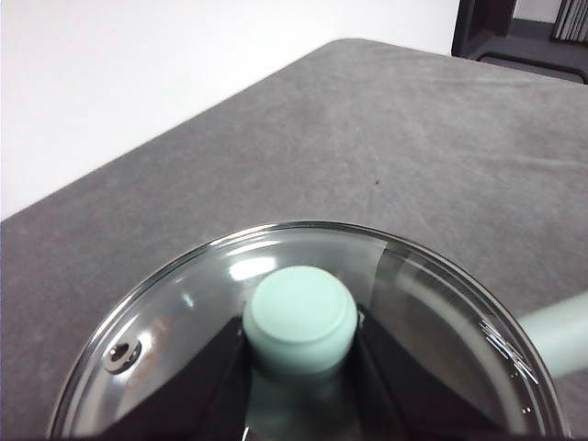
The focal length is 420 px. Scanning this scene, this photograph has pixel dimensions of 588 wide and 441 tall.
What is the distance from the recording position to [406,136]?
52.1cm

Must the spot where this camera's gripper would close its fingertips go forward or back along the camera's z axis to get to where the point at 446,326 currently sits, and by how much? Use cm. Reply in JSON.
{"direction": "forward", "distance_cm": 4.9}

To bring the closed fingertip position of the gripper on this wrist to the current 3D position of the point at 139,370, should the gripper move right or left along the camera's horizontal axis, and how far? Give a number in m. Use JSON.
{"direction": "left", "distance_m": 0.063}

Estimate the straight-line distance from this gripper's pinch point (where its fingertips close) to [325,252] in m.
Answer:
0.075

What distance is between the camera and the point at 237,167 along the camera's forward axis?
0.490m

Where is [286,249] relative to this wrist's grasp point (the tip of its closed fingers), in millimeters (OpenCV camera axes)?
(-8, -16, 74)

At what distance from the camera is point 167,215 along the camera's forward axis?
0.432 m

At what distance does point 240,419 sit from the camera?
0.321 feet

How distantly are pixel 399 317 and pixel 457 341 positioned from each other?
1.07 inches

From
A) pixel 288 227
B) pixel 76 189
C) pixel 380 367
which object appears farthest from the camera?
pixel 76 189

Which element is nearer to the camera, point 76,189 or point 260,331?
point 260,331

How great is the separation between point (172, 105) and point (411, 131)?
315 millimetres

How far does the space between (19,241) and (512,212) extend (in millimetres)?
485

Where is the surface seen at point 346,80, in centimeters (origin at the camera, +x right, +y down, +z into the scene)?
(7.2, -22.0, 65.5)

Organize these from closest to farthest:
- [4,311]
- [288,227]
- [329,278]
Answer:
[329,278] < [288,227] < [4,311]

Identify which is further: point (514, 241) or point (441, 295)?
point (514, 241)

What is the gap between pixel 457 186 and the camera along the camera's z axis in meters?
0.443

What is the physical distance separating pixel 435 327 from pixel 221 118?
1.578 feet

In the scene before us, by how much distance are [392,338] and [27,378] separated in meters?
0.315

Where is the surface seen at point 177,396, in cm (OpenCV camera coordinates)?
(-2.3, 3.2, 7.7)

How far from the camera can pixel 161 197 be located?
1.491 feet

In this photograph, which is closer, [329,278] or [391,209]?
[329,278]

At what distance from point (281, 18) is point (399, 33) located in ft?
1.389

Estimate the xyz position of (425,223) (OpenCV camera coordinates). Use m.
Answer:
(0.121, 0.003, 0.404)

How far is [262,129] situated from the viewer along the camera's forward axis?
0.554 metres

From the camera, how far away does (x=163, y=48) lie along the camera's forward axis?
1.690ft

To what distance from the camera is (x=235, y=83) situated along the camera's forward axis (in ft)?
2.075
